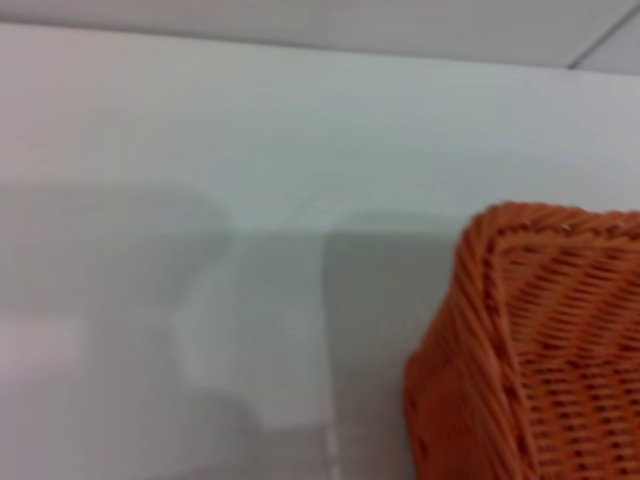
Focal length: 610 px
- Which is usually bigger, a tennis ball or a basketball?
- A basketball is usually bigger than a tennis ball.
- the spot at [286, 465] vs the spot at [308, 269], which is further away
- The spot at [308, 269]
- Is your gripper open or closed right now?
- I can't tell, because no gripper fingers are visible in this picture.
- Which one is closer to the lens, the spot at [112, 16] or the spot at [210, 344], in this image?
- The spot at [210, 344]
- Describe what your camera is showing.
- Part of an orange woven basket sits at the lower right on a pale, smooth surface with soft grey shadows across it.
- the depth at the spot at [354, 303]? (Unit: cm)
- 27.7 cm
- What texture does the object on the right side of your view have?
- It has a woven, wicker-like texture.
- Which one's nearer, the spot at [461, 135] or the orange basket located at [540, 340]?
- The orange basket located at [540, 340]
